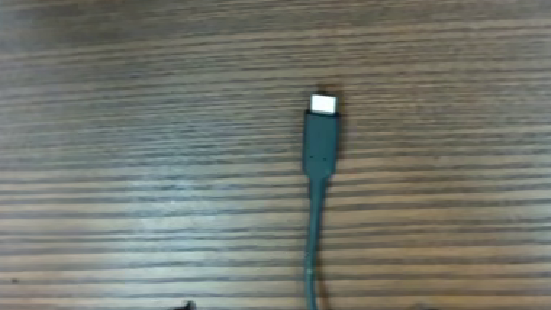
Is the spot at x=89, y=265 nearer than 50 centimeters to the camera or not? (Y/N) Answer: Y
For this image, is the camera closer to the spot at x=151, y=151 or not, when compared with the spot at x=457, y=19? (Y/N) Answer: N
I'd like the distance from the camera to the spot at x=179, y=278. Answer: 20.5 centimeters
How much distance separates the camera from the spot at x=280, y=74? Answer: 15.8 centimeters
